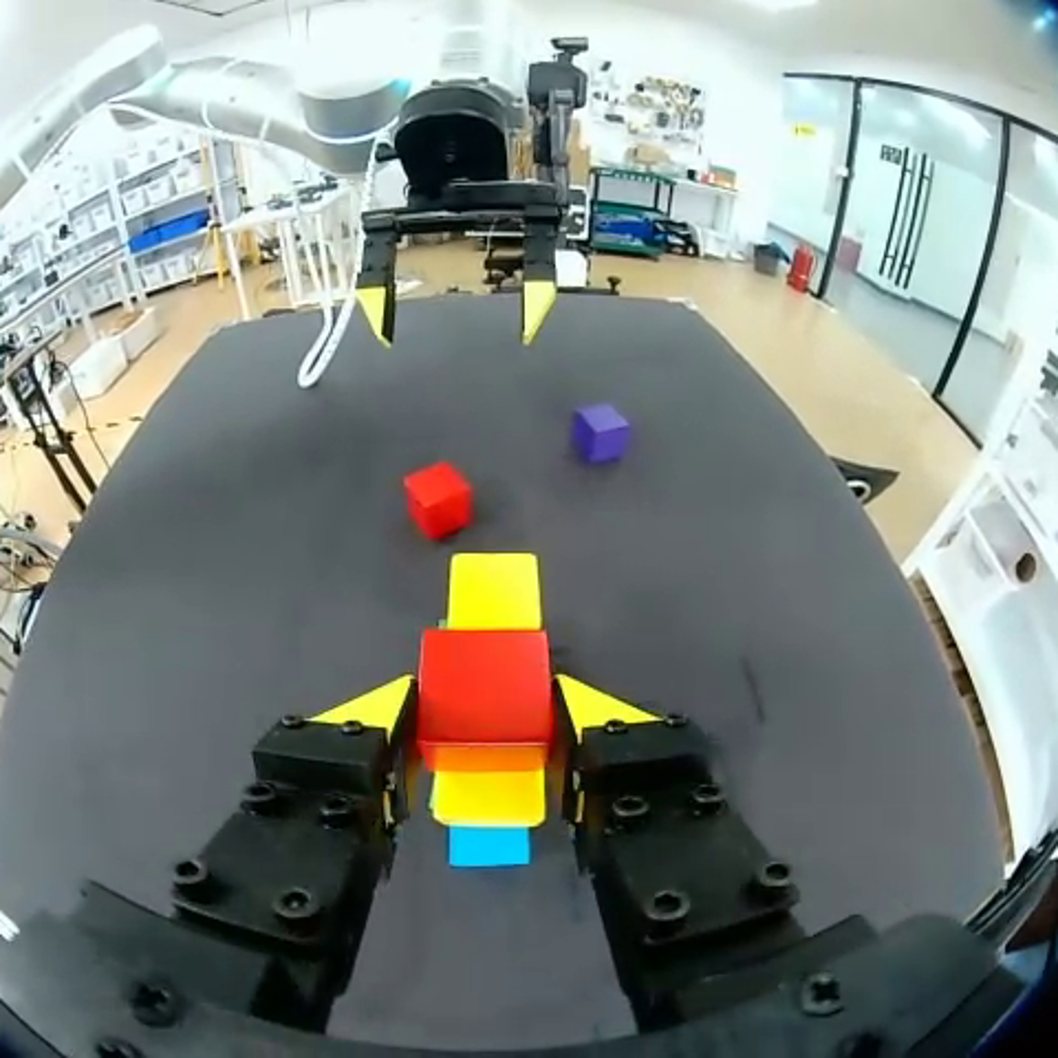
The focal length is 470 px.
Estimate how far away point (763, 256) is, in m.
3.540
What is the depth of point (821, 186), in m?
2.747
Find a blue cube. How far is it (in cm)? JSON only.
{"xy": [474, 847], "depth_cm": 14.1}
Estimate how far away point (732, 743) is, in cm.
19.4
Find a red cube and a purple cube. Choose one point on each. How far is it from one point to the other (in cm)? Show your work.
Red cube: pixel (439, 494), depth ~ 27.1 cm
Purple cube: pixel (598, 430), depth ~ 31.8 cm
Gap in the image plane ~ 11.4 cm
Depth gap = 31.8 - 27.1 = 4.7 cm
Distance = sqrt(gap in the image plane**2 + depth gap**2) = sqrt(11.4**2 + 4.7**2) = 12.3 cm
